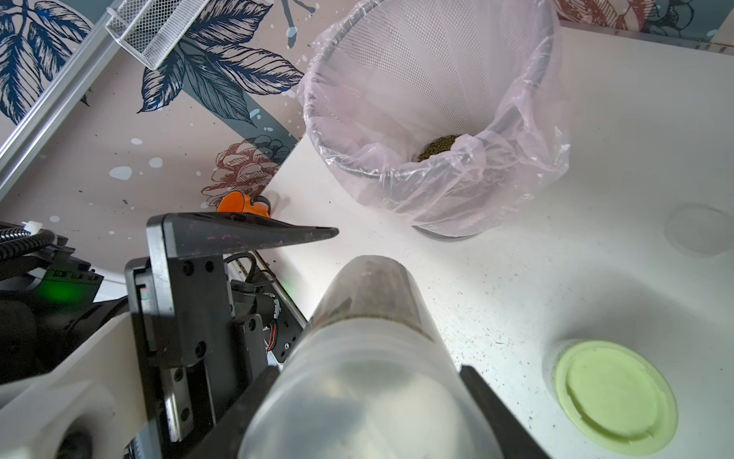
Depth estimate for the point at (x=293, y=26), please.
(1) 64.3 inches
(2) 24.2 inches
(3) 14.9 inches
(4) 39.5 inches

(2) 24.2 inches

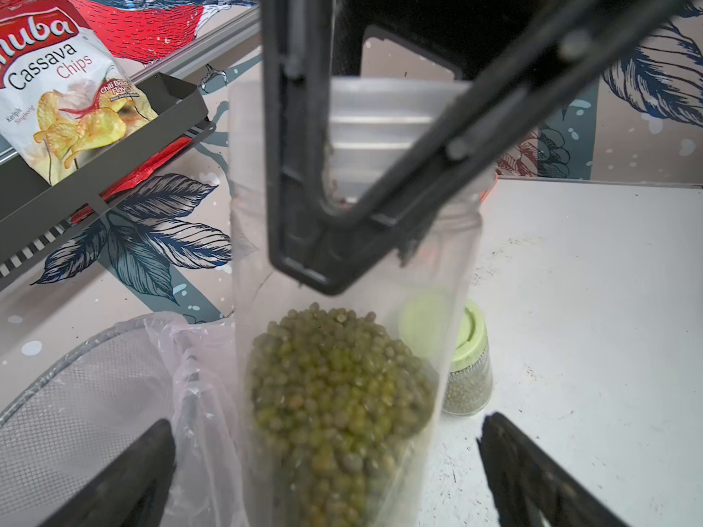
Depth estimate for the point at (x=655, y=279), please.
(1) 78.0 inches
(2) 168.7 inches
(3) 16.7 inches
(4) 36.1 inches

(3) 16.7 inches

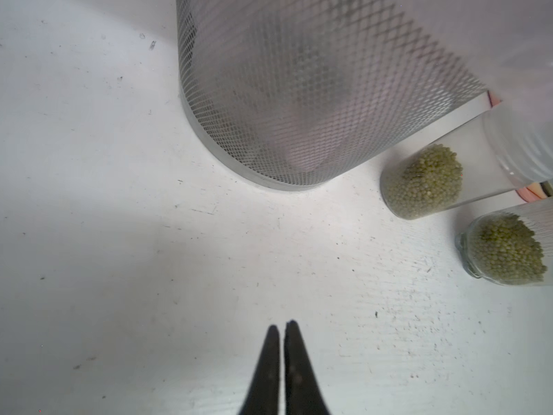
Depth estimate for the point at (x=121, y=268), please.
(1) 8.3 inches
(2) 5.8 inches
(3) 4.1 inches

(2) 5.8 inches

